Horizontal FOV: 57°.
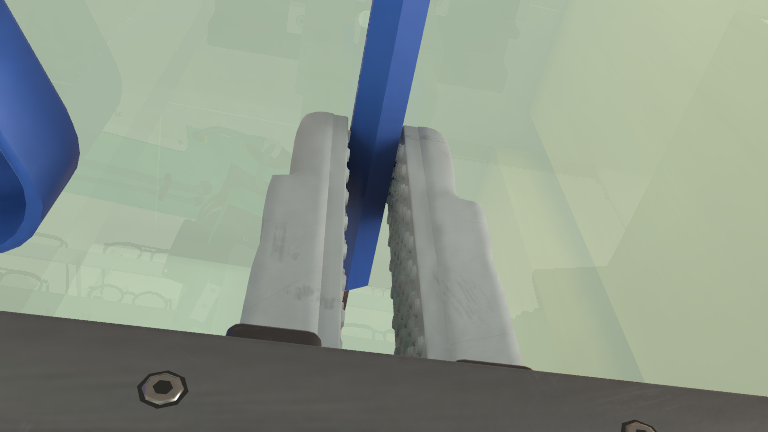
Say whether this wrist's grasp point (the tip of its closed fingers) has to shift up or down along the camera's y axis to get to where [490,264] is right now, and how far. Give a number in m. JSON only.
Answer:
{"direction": "down", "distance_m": 0.022}

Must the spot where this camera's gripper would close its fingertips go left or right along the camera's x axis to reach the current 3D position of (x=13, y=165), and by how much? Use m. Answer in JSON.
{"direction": "left", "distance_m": 0.070}

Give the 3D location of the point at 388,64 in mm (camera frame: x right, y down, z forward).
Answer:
(1, -30, 142)

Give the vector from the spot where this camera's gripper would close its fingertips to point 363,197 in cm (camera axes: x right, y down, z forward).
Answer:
(-0.1, 0.9, -0.5)

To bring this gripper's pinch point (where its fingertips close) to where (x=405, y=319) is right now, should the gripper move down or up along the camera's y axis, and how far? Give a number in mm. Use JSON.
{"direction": "down", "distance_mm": 31}

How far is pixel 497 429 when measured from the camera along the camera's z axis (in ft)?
0.242

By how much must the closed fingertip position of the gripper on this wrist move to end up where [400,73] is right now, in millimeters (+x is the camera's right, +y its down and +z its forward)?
(7, -15, -20)

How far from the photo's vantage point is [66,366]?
70 mm

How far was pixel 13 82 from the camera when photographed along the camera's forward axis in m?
0.143

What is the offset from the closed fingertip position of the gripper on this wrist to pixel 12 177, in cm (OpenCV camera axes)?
(-8.6, 0.4, 0.7)

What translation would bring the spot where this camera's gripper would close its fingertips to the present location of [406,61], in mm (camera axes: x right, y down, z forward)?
(8, -18, -21)

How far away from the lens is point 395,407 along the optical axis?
0.074 m

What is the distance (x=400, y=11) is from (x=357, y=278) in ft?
0.220

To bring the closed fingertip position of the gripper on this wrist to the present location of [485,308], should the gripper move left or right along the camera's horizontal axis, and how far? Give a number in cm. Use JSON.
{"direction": "right", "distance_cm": 1.9}

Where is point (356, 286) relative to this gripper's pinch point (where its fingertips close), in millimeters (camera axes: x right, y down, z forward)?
(-3, 31, 11)

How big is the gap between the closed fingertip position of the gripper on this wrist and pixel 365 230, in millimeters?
17

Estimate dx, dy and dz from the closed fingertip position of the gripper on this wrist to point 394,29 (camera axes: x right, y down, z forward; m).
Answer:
(0.006, -0.023, -0.026)

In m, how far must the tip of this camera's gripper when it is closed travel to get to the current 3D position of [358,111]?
0.016
